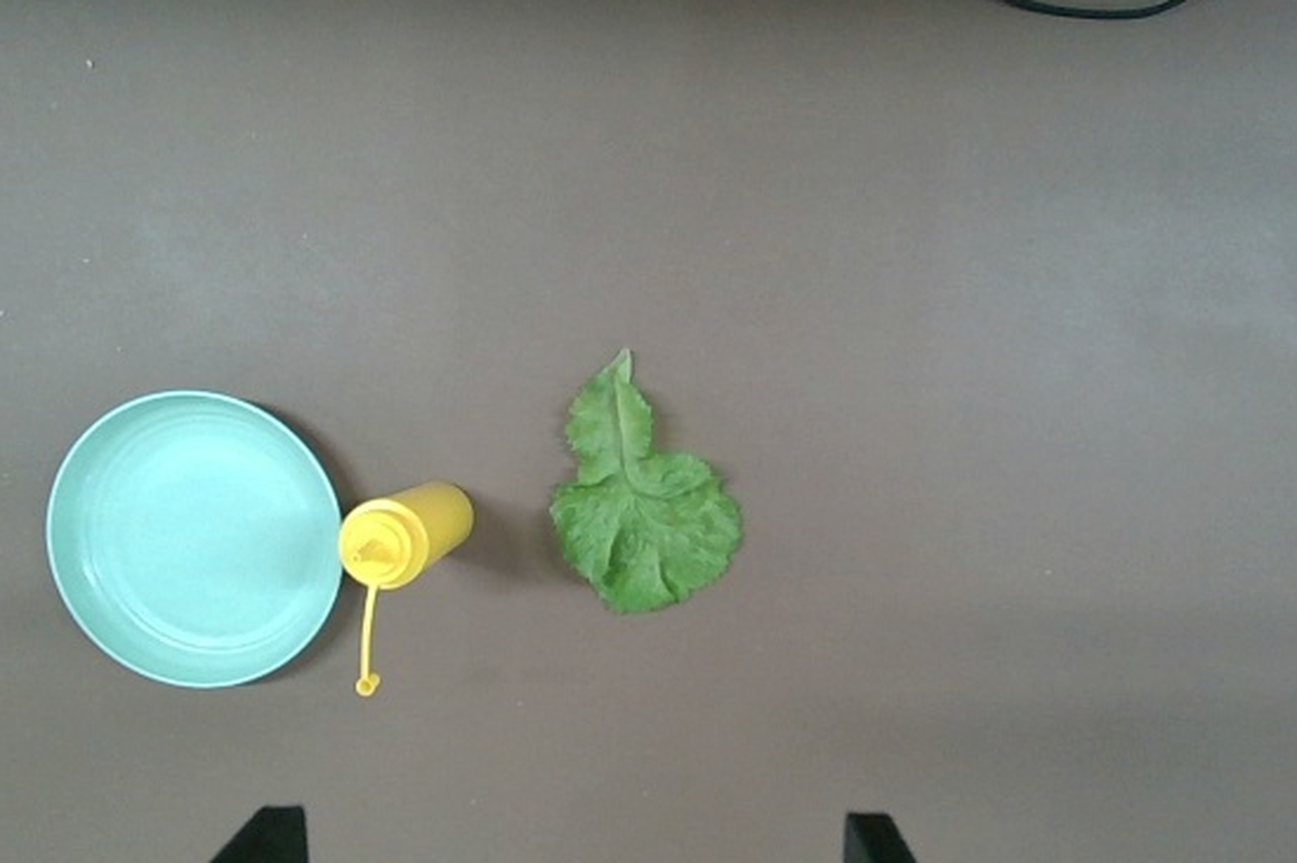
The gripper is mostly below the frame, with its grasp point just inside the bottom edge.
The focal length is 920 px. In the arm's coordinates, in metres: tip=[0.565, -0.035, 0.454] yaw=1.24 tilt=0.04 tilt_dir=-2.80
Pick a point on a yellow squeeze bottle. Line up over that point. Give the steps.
Yellow squeeze bottle: at (394, 534)
Where the gripper would land: (639, 535)
Offset right in the picture ~ -0.121 m
Offset up in the picture ~ 0.020 m
Picture right, in the arm's axes = (cos(yaw), sin(yaw)) = (cos(1.24), sin(1.24)) = (0.325, 0.946)
Picture up, in the arm's axes = (-sin(yaw), cos(yaw)) = (-0.946, 0.325)
Move = offset right * picture right + offset up * picture up = -0.121 * (0.325, 0.946) + 0.020 * (-0.946, 0.325) = (-0.058, -0.108) m
Target = tip + move = (0.565, -0.035) + (-0.058, -0.108) = (0.507, -0.143) m
Distance to move = sqrt((-0.058)**2 + (-0.108)**2) = 0.123 m
Lined up already (within 0.02 m)? 0.123 >= 0.02, so no
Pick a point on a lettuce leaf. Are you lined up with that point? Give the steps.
Lettuce leaf: at (647, 522)
Where the gripper would land: (639, 535)
Offset right in the picture ~ 0.006 m
Offset up in the picture ~ 0.008 m
Picture right, in the arm's axes = (cos(yaw), sin(yaw)) = (cos(1.24), sin(1.24)) = (0.325, 0.946)
Picture up, in the arm's axes = (-sin(yaw), cos(yaw)) = (-0.946, 0.325)
Move = offset right * picture right + offset up * picture up = 0.006 * (0.325, 0.946) + 0.008 * (-0.946, 0.325) = (-0.006, 0.008) m
Target = tip + move = (0.565, -0.035) + (-0.006, 0.008) = (0.559, -0.027) m
Distance to move = sqrt((-0.006)**2 + 0.008**2) = 0.010 m
Lined up (within 0.02 m)? 0.010 < 0.02, so yes
